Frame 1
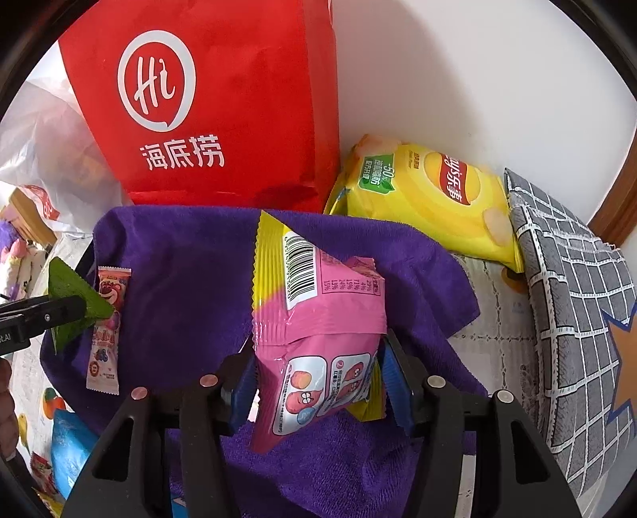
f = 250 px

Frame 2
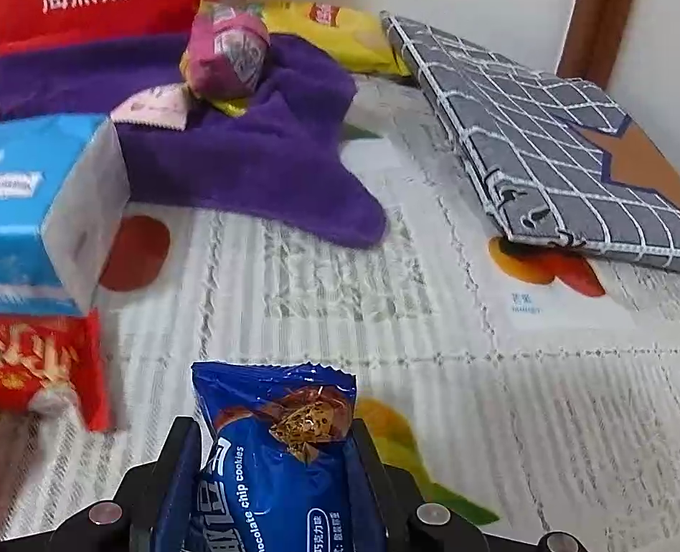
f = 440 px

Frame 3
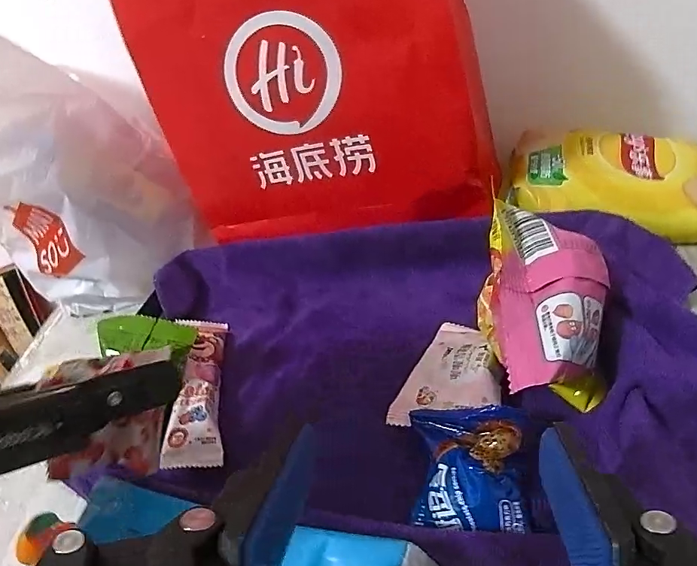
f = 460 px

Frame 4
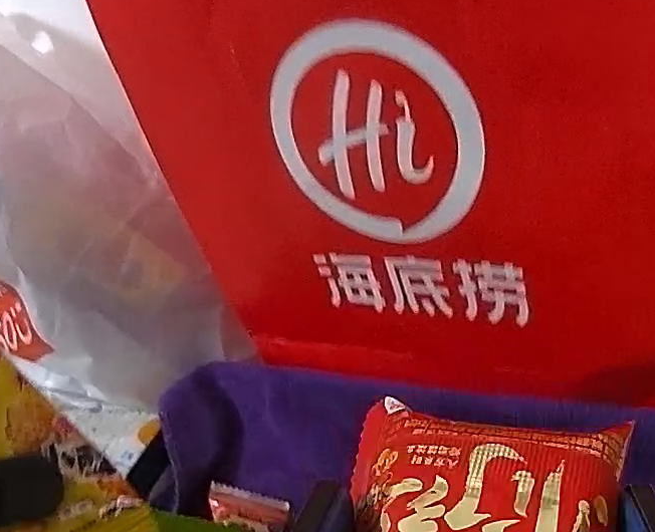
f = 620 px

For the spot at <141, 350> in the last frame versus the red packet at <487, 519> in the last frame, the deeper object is the spot at <141, 350> in the last frame.
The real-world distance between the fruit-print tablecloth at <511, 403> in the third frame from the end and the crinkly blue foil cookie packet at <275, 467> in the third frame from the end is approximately eleven centimetres.
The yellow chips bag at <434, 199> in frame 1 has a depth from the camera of eighteen centimetres.
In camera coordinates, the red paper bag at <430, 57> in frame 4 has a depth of eighteen centimetres.
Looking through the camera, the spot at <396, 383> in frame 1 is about eight centimetres away.
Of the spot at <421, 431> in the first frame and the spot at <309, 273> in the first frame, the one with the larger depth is the spot at <309, 273> in the first frame.
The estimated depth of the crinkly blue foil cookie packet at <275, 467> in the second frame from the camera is ten centimetres.
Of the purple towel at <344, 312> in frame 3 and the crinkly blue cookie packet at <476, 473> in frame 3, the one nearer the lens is the crinkly blue cookie packet.
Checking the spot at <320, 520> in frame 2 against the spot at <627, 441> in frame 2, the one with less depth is the spot at <320, 520> in frame 2.
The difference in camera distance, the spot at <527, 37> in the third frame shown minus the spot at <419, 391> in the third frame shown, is ten centimetres.
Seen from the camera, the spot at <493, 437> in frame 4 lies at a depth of eleven centimetres.
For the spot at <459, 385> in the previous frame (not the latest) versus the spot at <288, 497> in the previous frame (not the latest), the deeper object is the spot at <459, 385> in the previous frame (not the latest).
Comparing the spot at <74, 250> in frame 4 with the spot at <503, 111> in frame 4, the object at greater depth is the spot at <74, 250> in frame 4.
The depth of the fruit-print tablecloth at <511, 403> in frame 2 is seventeen centimetres.
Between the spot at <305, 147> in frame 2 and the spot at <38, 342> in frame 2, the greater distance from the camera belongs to the spot at <305, 147> in frame 2.
